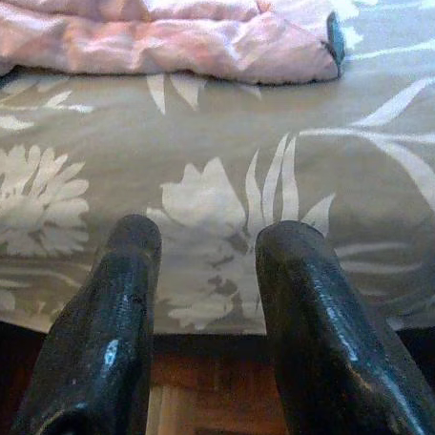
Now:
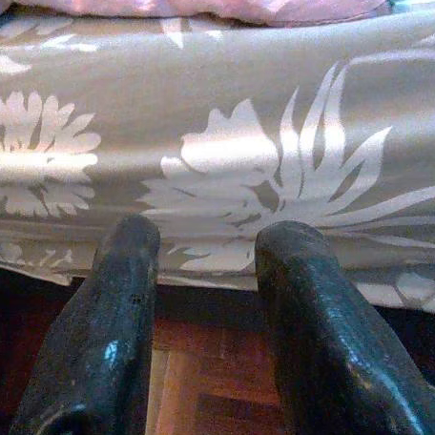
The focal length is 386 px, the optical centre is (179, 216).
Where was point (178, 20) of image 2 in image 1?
[162, 76]
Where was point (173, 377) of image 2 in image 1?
[172, 412]
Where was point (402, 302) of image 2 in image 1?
hidden
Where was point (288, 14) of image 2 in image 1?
[254, 72]
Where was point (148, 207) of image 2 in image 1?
hidden
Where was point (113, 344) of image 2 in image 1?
on the gripper
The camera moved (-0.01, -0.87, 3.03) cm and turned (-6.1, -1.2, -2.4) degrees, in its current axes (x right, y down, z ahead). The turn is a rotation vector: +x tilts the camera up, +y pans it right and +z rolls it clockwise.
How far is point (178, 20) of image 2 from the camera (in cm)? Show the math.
In image 1: (162, 76)
Lens distortion: small
Without the rotation = (162, 76) rotated by (6.1, 1.2, 2.4) degrees = (177, 27)
Shift in y = 27 - 20 = 7 px, too small to triangulate
Depth ≈ 22.3 cm
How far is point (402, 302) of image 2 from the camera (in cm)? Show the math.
In image 1: hidden, so can't triangulate
Depth ≈ 27.5 cm
